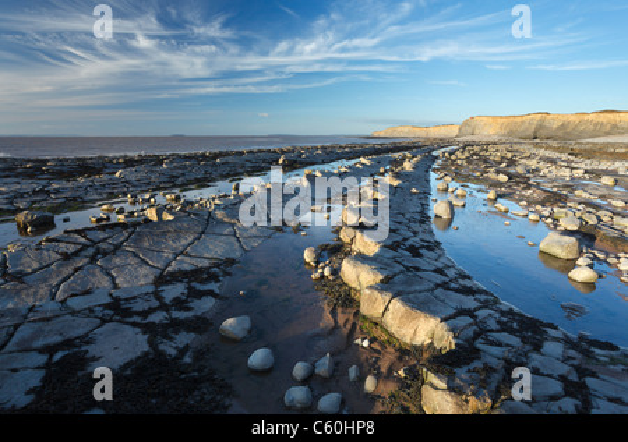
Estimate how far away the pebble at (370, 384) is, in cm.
258.5
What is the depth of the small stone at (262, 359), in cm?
283.0
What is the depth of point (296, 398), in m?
2.398
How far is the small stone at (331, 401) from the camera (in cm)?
235.4
